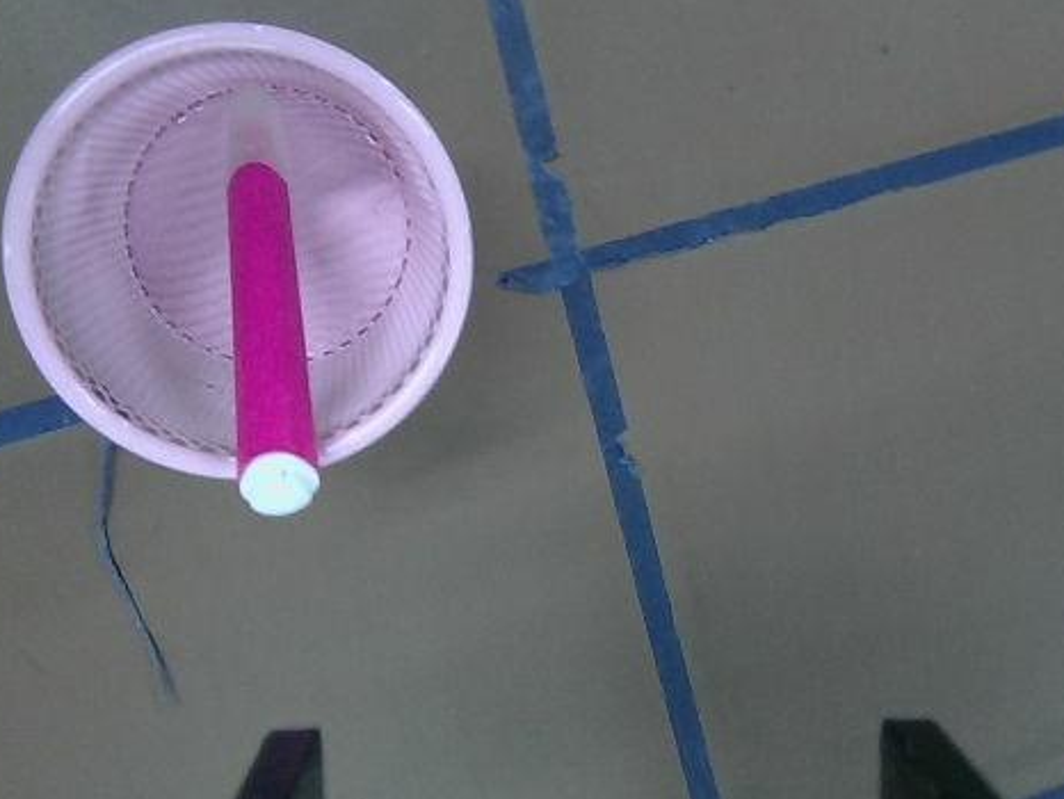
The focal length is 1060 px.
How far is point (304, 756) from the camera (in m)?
0.14
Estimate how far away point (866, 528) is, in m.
0.36
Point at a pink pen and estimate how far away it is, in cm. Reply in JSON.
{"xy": [277, 459], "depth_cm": 20.2}
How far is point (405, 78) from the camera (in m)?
0.30
